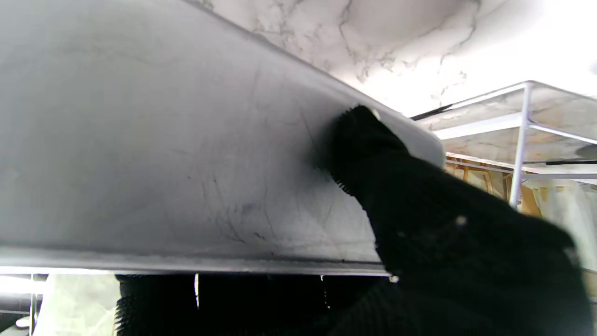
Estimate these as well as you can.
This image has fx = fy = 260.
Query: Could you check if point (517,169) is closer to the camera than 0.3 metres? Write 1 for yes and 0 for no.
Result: 1
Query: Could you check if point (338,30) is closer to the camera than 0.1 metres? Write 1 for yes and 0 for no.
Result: 0
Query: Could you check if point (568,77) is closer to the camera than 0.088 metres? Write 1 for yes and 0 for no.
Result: 0
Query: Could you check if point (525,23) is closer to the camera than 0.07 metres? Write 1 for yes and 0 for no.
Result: 0
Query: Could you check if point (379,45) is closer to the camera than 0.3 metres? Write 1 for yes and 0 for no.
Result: 1
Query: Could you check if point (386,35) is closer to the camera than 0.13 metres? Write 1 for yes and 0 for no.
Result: 0
